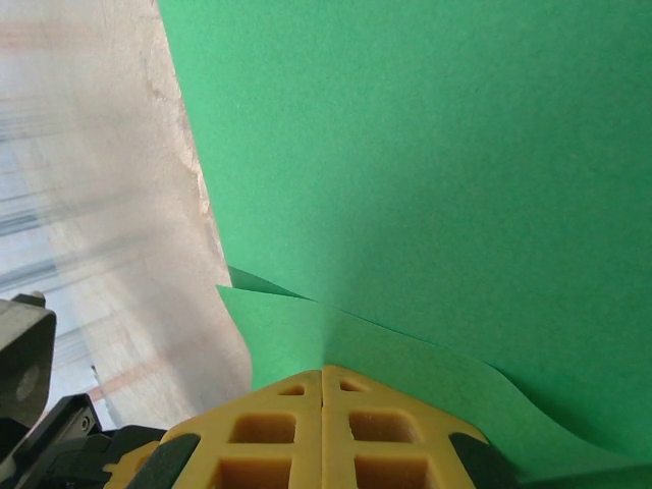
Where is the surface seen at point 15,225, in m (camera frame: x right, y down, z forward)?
(-0.393, -0.021, 0.508)

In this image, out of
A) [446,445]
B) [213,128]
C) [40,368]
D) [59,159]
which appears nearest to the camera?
[446,445]

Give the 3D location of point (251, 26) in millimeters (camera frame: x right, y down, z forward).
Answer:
(-13, -39, 72)

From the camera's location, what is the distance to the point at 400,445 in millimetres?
61

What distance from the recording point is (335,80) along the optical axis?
0.204 feet

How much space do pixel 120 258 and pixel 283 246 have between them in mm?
160

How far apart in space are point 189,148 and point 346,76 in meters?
0.063

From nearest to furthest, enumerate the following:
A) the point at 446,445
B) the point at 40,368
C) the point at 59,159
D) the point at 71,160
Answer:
the point at 446,445, the point at 40,368, the point at 71,160, the point at 59,159

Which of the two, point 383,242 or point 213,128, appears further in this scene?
point 213,128

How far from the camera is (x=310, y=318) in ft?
0.301

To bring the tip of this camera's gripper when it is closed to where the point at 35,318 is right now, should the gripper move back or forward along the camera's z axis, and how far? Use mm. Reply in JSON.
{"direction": "forward", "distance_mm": 25}

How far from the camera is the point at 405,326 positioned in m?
0.070

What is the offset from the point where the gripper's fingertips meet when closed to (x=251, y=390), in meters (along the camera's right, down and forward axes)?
(-0.025, 0.016, 0.041)

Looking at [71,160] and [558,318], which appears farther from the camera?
[71,160]

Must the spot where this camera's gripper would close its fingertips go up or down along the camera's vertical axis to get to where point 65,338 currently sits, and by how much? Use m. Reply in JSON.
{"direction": "down", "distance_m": 0.107}

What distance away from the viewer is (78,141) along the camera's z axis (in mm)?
200

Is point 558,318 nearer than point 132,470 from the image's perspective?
Yes

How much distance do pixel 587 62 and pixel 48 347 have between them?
0.155 m

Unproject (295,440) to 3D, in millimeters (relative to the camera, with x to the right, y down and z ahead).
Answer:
(-4, 31, 62)

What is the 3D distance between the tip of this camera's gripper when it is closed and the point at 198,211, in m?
0.062

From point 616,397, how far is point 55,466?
0.539 feet

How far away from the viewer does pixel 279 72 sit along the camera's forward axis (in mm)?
71

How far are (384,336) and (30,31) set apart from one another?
239 mm

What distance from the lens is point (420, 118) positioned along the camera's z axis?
53 millimetres

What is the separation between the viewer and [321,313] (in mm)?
88

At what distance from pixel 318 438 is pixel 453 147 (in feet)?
0.157

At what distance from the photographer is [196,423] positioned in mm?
67
